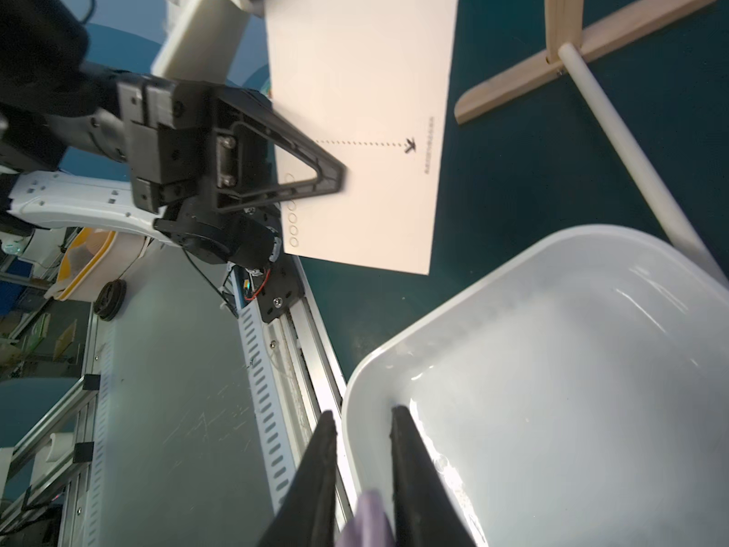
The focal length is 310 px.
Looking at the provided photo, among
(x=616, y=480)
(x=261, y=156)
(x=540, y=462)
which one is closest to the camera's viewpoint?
(x=261, y=156)

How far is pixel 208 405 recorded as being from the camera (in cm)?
43.2

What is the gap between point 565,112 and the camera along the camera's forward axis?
0.995 feet

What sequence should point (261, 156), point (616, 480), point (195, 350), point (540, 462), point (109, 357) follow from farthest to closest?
point (109, 357) > point (195, 350) > point (540, 462) > point (616, 480) > point (261, 156)

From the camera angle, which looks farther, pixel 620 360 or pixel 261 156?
pixel 620 360

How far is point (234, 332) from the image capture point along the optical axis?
0.452 metres

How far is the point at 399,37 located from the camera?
0.145 m

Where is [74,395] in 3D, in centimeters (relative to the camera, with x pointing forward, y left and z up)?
(58.6, 55.7, -21.8)

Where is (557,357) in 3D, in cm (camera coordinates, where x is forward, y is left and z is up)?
(24.6, -15.0, -6.0)

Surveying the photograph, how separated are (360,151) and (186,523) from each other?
46.5cm

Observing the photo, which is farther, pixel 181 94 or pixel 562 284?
pixel 562 284

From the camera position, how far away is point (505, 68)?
35.4cm

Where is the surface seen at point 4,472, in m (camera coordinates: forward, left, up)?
(0.645, 0.755, -0.388)

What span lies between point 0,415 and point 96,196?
3.755ft

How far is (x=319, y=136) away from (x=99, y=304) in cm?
77.7

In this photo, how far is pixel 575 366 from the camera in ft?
0.783

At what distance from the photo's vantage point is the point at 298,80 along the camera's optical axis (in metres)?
0.159

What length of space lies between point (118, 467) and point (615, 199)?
729 mm

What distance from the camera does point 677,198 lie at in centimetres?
23.9

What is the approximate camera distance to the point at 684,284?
189 millimetres

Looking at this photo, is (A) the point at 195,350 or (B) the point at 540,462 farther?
(A) the point at 195,350

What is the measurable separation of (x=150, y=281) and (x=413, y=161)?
67.1 centimetres

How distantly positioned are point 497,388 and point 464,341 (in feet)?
0.136
